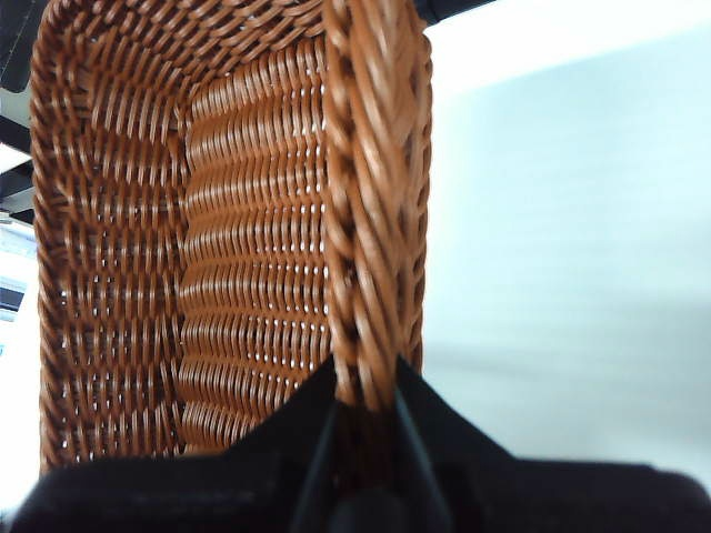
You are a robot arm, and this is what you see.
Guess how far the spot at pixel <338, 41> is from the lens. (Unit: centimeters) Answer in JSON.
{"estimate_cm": 10.7}
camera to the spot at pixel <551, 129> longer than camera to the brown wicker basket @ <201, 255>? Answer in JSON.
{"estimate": true}
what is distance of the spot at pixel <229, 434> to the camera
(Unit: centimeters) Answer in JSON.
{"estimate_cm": 21.9}
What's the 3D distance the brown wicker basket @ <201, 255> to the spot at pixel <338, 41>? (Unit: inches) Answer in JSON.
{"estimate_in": 6.3}
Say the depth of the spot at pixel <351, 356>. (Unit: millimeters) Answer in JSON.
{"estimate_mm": 105}
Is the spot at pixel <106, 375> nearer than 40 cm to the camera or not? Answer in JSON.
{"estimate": true}
